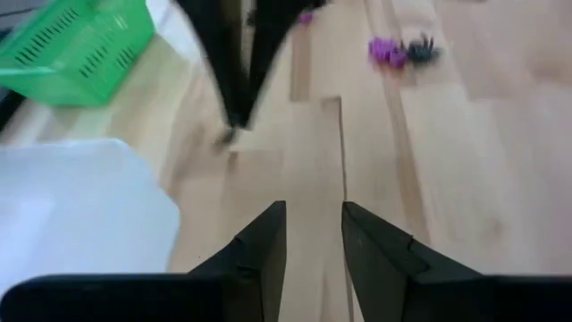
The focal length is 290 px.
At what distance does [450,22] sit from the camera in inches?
9.56

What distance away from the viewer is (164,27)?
352 mm

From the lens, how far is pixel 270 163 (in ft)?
0.68

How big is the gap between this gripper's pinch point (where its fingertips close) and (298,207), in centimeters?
7.6

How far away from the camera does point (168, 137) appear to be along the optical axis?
0.25m

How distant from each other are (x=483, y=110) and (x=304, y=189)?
5.13 inches

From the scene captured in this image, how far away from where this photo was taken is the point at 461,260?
5.82 inches

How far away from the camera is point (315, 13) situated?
0.29 m

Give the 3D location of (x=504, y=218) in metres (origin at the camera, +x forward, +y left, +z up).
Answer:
(0.154, -0.116, -0.030)

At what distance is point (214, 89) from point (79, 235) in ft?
0.52

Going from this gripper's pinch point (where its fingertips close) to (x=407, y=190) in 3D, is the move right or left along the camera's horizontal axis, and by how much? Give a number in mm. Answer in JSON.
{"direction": "right", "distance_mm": 61}

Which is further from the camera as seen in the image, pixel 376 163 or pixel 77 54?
pixel 77 54

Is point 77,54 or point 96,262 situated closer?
point 96,262

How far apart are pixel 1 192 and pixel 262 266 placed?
294mm

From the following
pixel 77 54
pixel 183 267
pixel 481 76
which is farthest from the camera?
pixel 77 54

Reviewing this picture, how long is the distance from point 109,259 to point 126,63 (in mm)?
215

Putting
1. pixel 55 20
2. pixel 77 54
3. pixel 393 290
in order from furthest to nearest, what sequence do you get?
pixel 55 20 > pixel 77 54 > pixel 393 290

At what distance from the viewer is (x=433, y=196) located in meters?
0.17

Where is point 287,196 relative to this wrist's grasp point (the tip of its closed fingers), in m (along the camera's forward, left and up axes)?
(0.081, 0.011, -0.002)

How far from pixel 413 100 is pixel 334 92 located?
59mm

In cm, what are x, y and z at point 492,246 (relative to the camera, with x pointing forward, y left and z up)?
(14.8, -10.5, -4.3)

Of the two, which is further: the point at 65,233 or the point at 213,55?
the point at 65,233

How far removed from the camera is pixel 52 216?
22.7 cm

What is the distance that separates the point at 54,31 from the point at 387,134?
1.256 feet

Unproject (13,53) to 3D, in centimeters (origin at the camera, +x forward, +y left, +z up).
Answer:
(29.2, 28.0, 11.2)

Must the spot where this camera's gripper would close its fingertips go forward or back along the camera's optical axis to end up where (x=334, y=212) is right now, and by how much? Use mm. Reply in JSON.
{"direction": "forward", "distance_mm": 68}

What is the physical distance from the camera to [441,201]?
16.6cm
